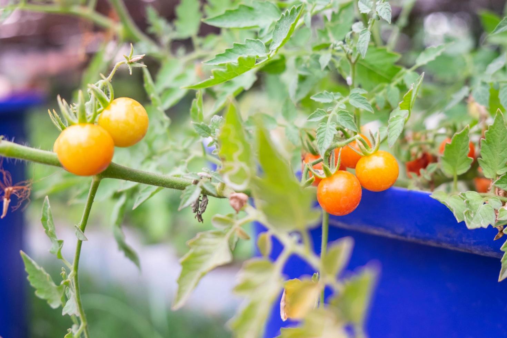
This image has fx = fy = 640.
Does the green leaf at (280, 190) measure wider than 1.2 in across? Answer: No
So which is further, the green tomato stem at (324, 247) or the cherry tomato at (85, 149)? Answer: The green tomato stem
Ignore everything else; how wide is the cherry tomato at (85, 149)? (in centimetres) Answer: 2.7 cm
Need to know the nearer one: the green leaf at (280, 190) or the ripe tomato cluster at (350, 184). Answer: The green leaf
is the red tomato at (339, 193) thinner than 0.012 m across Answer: No
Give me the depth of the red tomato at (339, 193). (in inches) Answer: 12.3 in
